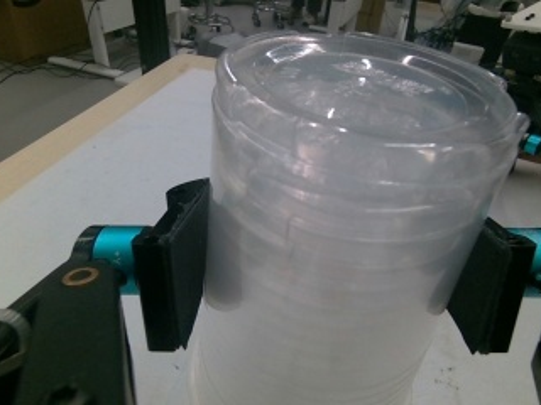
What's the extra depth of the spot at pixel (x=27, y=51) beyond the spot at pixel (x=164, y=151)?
About 166.6 centimetres.
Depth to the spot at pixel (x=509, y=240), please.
That's 7.6 centimetres.
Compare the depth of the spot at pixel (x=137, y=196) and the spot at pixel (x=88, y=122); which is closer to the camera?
Going with the spot at pixel (x=137, y=196).
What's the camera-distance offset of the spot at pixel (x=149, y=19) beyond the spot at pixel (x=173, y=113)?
The spot at pixel (x=149, y=19) sits 76.4 centimetres further back.
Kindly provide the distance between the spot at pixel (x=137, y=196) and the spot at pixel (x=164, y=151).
About 8.0 centimetres apart.
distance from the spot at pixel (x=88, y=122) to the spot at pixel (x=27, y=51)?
It's about 210.3 centimetres.
